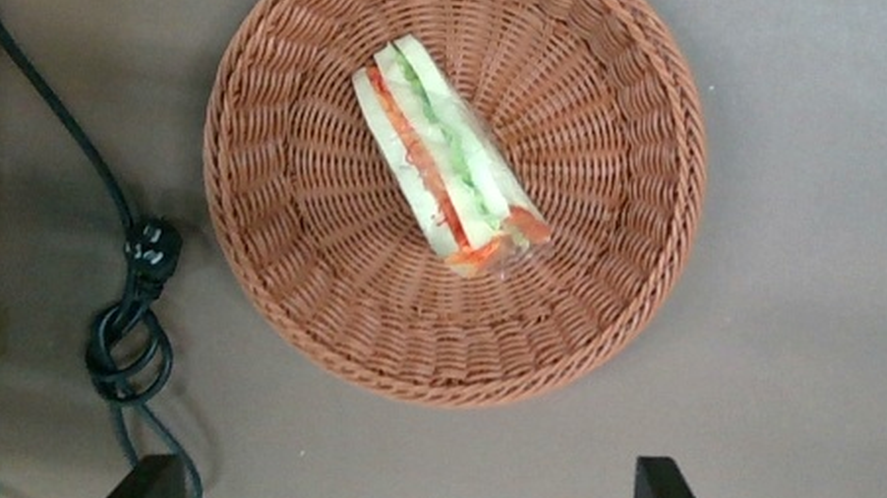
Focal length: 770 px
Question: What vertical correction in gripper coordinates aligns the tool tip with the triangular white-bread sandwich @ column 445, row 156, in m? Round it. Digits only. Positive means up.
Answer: 0.05

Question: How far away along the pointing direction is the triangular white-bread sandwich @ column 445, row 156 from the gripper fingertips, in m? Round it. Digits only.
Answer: 0.25

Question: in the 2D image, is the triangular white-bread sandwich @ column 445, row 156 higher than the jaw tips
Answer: yes

